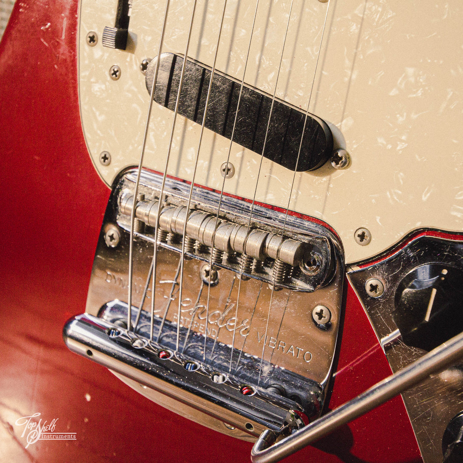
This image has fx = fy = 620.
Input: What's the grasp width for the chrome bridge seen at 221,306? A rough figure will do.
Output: Maybe 9 cm.
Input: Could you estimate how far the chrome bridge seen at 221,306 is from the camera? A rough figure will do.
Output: Its depth is about 22 cm.
